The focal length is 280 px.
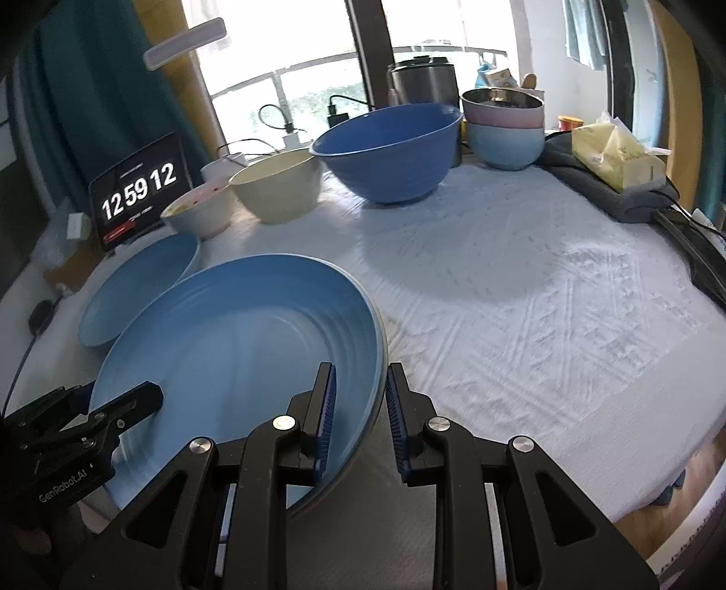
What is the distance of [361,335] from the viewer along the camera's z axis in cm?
14.1

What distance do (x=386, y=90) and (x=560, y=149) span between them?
0.384 m

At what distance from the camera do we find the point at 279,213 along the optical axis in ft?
0.995

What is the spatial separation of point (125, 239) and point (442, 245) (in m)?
0.579

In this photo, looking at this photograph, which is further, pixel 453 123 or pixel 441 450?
pixel 453 123

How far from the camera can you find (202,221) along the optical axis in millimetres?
306

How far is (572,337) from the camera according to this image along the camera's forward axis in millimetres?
131

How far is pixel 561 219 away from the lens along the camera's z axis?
0.705ft

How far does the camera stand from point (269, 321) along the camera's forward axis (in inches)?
7.13

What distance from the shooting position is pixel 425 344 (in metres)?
0.158

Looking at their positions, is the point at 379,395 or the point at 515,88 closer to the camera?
the point at 379,395

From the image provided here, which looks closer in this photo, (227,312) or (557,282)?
(557,282)

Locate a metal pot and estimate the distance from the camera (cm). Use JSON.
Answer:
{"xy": [422, 82], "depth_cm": 26.9}

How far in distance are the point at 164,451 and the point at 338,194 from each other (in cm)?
33.4

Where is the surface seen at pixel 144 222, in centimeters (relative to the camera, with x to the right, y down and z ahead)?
(-42.8, -14.8, 42.0)

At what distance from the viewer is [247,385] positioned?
14.9 centimetres

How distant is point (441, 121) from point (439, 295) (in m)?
0.222

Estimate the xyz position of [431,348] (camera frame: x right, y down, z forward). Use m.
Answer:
(0.042, 0.030, 0.155)

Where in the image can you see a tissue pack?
(613,154)
